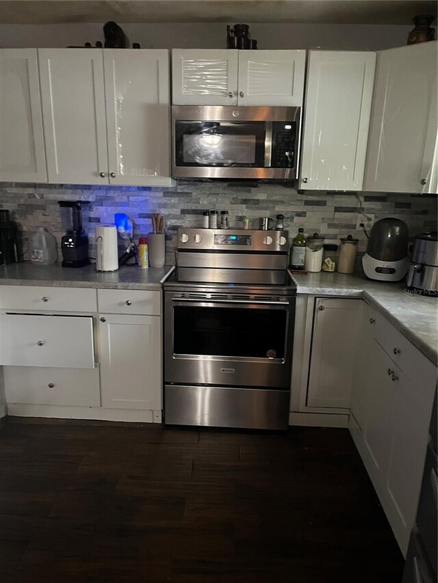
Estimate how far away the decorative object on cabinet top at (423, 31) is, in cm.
218.0
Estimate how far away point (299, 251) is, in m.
2.65
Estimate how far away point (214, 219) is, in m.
2.55
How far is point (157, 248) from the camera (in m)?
2.65
